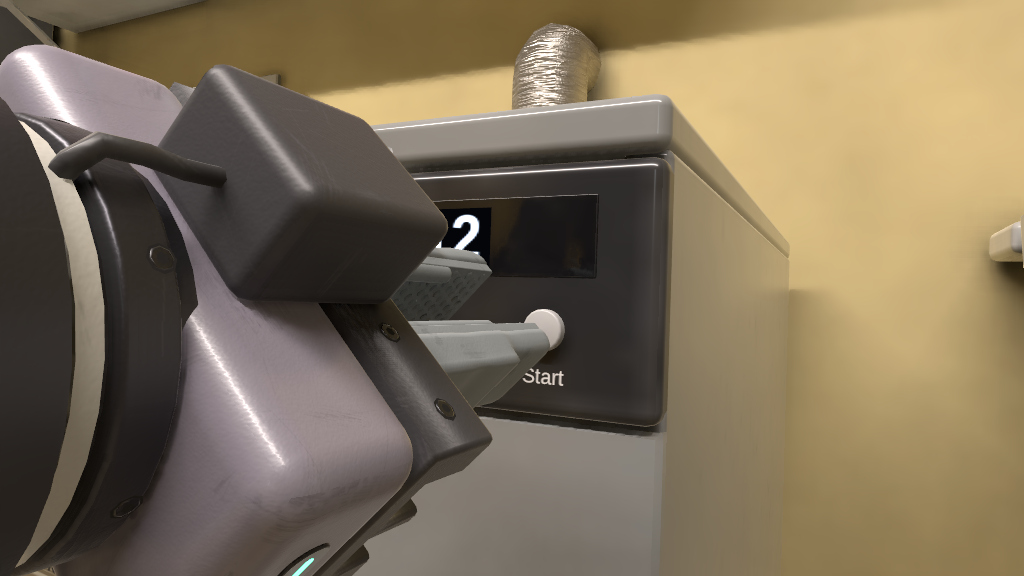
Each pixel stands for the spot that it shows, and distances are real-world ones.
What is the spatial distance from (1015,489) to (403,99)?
3.088 ft

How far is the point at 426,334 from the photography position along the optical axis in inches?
5.95

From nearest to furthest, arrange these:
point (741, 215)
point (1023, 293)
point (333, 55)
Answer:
point (741, 215) → point (1023, 293) → point (333, 55)

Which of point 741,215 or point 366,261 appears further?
point 741,215

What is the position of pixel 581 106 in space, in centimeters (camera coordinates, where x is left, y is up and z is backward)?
(-2.7, 7.0, -25.4)

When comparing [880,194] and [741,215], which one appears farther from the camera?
[880,194]

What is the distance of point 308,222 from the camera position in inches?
3.57

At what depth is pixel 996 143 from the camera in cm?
70.6

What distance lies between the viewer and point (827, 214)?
77.7cm

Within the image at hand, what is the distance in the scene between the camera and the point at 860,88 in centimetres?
76.6

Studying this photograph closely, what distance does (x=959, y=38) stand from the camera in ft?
2.376

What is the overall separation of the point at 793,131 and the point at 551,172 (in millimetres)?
647

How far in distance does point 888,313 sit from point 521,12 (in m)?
0.636

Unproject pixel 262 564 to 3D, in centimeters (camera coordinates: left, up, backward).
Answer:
(3.2, -3.5, -8.4)

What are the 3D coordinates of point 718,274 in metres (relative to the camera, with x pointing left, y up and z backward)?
(-0.104, 0.007, -0.335)

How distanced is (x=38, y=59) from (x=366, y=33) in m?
1.077

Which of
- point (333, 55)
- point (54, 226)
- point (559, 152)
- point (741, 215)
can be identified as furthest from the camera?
point (333, 55)

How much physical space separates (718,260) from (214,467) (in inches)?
11.47

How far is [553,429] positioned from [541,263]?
64mm

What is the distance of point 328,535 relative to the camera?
0.093m

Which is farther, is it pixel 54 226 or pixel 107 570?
pixel 107 570

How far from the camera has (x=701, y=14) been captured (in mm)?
851

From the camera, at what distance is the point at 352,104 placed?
3.633ft
